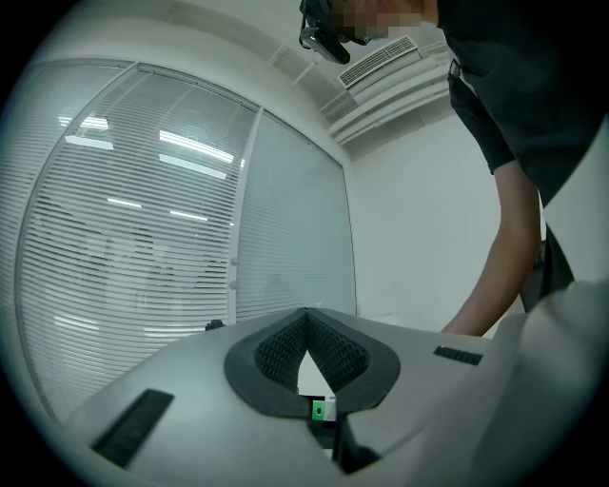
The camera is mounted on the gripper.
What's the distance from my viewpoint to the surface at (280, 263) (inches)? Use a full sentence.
The surface at (280, 263) has a depth from the camera of 31.8 in.
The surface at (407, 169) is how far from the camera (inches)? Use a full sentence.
Measured from the camera, the surface at (407, 169) is 50.1 in away.
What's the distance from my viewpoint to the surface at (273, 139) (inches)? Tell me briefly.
The scene depth at the surface at (273, 139) is 37.1 in.
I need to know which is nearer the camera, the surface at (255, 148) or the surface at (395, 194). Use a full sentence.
Of the surface at (255, 148) and the surface at (395, 194), the one in front from the camera's view is the surface at (255, 148).
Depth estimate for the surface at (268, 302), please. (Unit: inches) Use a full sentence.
The distance between the lens and the surface at (268, 302) is 28.1 in.
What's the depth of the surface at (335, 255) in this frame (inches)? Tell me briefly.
The surface at (335, 255) is at a depth of 46.6 in.
